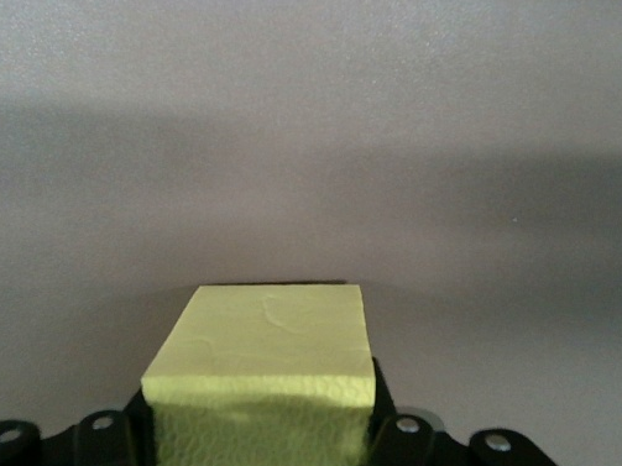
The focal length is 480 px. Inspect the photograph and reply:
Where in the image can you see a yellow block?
[259, 388]

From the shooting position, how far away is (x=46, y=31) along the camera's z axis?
15.2 cm

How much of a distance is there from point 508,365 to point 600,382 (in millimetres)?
44

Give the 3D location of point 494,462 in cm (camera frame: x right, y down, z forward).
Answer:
(3.8, 4.8, 10.2)

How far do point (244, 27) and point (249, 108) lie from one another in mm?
27

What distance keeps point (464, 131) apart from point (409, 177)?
26mm

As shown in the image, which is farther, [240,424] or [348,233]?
[348,233]

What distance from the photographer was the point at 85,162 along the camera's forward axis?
0.164m

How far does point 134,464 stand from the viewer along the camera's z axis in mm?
94

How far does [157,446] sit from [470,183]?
13.6cm

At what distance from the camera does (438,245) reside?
185 mm

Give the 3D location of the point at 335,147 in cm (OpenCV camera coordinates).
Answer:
(0.9, -3.1, 17.1)

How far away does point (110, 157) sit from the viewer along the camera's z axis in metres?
0.164

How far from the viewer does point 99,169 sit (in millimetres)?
165

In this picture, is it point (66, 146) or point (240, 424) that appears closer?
point (240, 424)

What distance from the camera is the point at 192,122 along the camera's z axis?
0.164m

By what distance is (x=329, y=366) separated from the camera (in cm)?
12.7
